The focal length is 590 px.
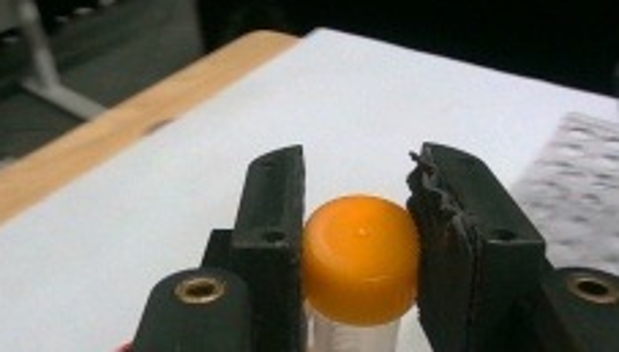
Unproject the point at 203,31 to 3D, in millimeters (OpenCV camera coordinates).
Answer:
(-307, -417, 1710)

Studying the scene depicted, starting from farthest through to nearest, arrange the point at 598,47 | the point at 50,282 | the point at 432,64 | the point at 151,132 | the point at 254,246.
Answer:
the point at 598,47 > the point at 432,64 > the point at 151,132 > the point at 50,282 > the point at 254,246

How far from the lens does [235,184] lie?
1.583ft

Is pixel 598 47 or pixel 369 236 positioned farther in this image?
pixel 598 47

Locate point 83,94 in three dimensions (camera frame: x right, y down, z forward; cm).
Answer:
(-73.8, -26.7, 192.4)

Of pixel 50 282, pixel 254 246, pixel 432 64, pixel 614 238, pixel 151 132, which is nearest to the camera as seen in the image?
pixel 254 246

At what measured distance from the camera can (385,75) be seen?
62.6 centimetres

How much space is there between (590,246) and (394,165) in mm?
204

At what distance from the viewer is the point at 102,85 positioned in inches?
77.71

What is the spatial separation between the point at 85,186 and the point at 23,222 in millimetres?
56

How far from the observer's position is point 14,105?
1.876 metres

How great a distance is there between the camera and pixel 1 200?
0.505 metres

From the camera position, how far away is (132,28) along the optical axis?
7.759ft

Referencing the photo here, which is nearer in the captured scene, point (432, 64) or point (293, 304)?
point (293, 304)

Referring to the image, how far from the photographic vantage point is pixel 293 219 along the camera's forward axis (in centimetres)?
8.5

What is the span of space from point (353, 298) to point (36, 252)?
392 millimetres

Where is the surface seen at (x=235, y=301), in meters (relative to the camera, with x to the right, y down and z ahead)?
(-0.009, 0.015, 0.069)

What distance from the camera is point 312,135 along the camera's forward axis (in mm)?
537

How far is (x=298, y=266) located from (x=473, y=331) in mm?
25

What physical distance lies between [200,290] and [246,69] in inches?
25.03

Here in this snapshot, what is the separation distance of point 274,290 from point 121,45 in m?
2.331

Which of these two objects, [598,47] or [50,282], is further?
[598,47]

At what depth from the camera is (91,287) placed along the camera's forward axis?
15.54 inches
